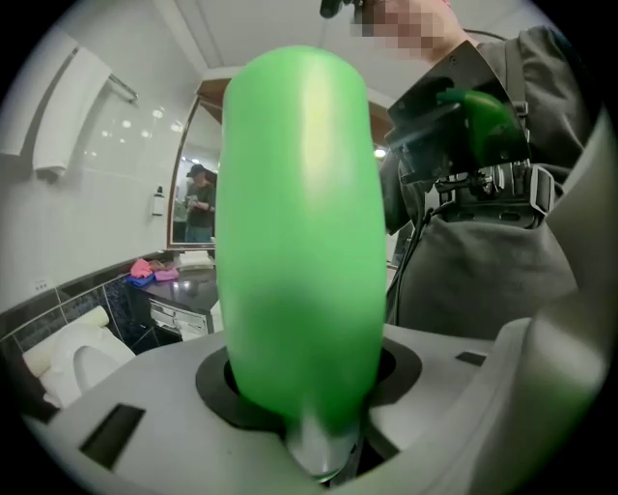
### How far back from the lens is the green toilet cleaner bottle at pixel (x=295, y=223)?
Close to 0.043 m.

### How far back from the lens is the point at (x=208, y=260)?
Close to 0.860 m.

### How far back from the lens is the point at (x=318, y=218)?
Close to 0.044 m.

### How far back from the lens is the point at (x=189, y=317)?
Close to 0.478 m.

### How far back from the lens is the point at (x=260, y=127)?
Close to 0.043 m.

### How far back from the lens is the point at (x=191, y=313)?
Close to 0.477 m.

